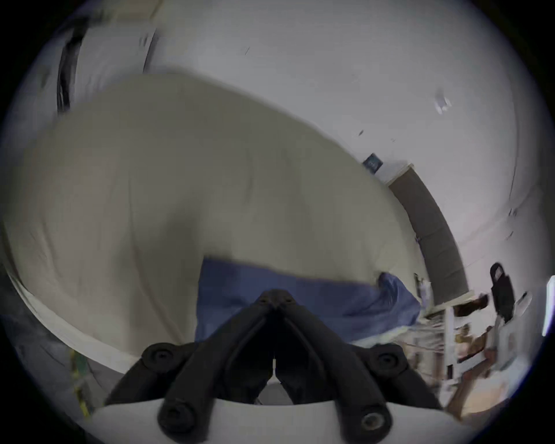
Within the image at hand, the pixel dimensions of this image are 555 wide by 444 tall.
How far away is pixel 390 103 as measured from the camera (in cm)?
75.3

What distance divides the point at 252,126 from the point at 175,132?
22.5 centimetres

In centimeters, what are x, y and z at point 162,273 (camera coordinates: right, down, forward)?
(-13.4, 5.9, 15.4)

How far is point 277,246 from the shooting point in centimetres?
26.5

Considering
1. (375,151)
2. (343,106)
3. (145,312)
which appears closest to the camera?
(145,312)

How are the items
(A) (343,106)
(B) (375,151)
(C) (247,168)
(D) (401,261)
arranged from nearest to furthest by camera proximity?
1. (C) (247,168)
2. (D) (401,261)
3. (A) (343,106)
4. (B) (375,151)

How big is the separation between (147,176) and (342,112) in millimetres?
1159

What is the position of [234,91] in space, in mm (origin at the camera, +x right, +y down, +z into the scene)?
(-176, -536, 516)

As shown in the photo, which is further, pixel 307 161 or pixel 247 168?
pixel 307 161

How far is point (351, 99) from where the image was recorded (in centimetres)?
80.4

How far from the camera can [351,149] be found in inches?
43.41

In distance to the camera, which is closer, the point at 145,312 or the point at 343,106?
the point at 145,312

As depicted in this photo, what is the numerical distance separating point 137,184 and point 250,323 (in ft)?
0.81

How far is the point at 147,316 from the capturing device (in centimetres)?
12.1

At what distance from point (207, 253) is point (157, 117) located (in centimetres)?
33.1

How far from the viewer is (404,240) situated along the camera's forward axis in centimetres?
69.5

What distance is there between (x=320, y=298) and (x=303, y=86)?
1.09 meters

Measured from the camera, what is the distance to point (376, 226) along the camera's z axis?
54.1 centimetres

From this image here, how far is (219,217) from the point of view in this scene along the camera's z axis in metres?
0.23

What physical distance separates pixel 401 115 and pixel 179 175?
140.7 cm

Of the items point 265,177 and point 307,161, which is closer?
point 265,177

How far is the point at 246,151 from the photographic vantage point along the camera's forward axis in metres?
0.34

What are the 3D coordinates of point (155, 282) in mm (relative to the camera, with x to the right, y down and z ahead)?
(-139, 68, 145)
